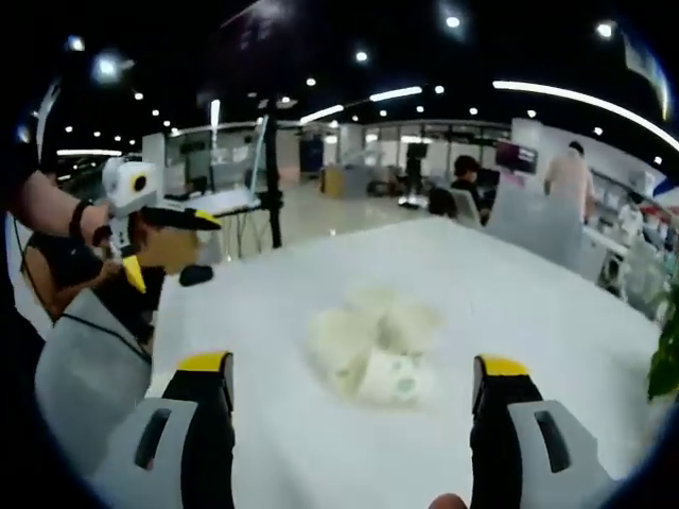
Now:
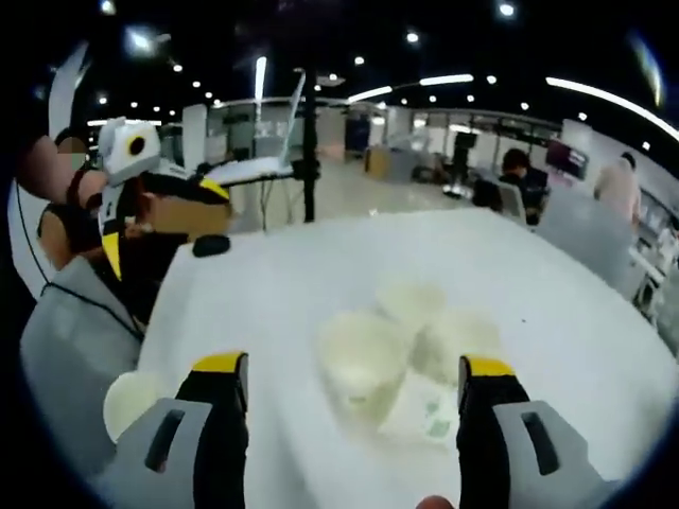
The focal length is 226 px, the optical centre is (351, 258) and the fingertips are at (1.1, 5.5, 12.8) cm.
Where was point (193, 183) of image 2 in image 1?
[189, 215]
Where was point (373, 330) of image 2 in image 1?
[348, 332]
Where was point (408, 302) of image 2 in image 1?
[375, 305]
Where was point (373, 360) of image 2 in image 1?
[351, 357]
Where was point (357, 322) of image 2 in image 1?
[333, 327]
